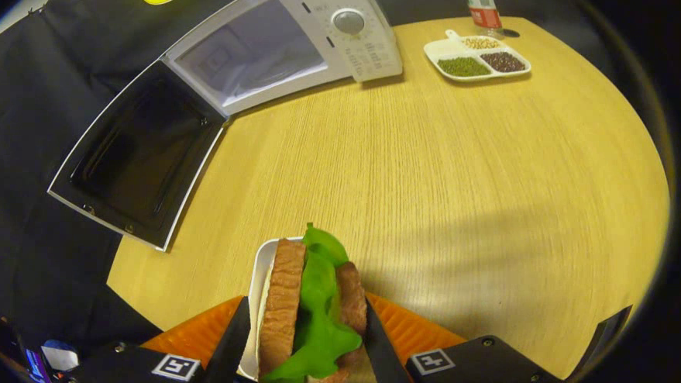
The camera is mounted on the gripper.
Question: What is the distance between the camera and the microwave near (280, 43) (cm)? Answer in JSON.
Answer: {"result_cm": 35.5}

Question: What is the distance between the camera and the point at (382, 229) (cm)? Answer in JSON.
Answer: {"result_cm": 24.5}

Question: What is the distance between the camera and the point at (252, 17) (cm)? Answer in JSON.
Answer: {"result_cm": 28.4}

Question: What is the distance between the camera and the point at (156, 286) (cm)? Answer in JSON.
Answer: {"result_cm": 31.8}

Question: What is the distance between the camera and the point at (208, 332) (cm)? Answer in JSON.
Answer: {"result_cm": 8.4}

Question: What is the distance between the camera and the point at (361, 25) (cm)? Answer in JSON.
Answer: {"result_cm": 25.9}

